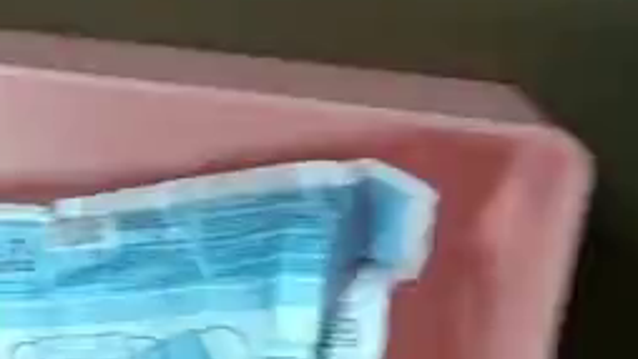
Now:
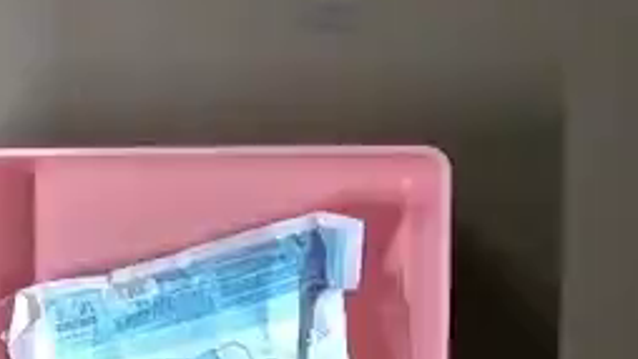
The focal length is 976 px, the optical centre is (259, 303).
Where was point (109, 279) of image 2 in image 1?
[53, 211]
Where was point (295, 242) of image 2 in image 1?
[328, 201]
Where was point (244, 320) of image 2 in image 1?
[242, 299]
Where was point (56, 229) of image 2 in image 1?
out of view
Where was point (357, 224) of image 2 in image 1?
[427, 190]
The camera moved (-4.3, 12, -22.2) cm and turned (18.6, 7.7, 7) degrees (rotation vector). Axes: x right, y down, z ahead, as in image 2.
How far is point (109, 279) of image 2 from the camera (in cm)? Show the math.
Same point in image 1: (53, 211)
Lens distortion: small
With the camera's turn undone = (53, 211) rotated by (-18.6, -7.7, -7) degrees = (-88, 571)
Shift in y = 571 - 279 = 292 px
Pixels from centre = 571 - 303 = 268 px
Depth = (focal length * move down - pixels from centre * move ahead) / shift = (976 * 12 - 268 * (-22.2)) / 292 = (11712 - (-5949.6)) / 292 = 17661.6 / 292 = 60.5 cm
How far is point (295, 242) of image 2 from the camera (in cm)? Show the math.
Same point in image 1: (328, 201)
Lens distortion: small
With the camera's turn undone = (328, 201) rotated by (-18.6, -7.7, -7) degrees = (202, 522)
Shift in y = 522 - 242 = 280 px
Pixels from centre = 522 - 303 = 219 px
Depth = (focal length * move down - pixels from centre * move ahead) / shift = (976 * 12 - 219 * (-22.2)) / 280 = (11712 - (-4861.8)) / 280 = 16573.8 / 280 = 59.2 cm
